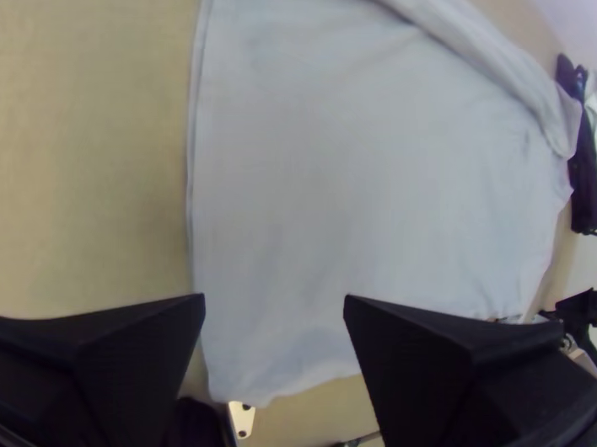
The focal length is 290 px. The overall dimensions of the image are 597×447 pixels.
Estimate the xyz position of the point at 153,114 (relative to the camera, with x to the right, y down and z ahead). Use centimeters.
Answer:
(-8.5, -6.6, 14.8)

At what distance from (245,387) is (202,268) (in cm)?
11.0

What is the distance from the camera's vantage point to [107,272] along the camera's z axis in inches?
6.00

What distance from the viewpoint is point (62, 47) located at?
0.368 ft

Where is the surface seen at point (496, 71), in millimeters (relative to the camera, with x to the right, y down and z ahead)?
(249, -187, 260)

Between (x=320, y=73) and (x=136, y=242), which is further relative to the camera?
(x=320, y=73)

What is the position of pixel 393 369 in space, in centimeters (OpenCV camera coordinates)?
(2.7, 4.0, 7.1)

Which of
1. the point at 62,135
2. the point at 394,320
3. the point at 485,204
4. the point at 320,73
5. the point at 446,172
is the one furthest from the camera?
the point at 485,204

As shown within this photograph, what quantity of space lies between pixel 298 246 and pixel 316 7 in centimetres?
17.8

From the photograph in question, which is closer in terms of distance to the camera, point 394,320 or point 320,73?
point 394,320

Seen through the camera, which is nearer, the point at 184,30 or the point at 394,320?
the point at 394,320

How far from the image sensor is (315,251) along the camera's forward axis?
0.204m

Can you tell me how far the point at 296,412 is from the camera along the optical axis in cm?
23.1

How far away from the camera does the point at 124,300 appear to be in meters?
0.159

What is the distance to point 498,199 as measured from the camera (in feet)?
0.954

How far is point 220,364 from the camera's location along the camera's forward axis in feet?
0.634

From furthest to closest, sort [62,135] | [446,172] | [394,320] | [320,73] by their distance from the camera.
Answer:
[446,172] → [320,73] → [62,135] → [394,320]

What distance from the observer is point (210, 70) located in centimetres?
15.5

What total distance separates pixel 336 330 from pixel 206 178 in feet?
0.509

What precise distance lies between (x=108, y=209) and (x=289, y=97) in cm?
13.4

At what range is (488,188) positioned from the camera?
27.8 centimetres

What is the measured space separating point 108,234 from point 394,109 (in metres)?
0.222

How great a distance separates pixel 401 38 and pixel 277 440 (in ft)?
1.288
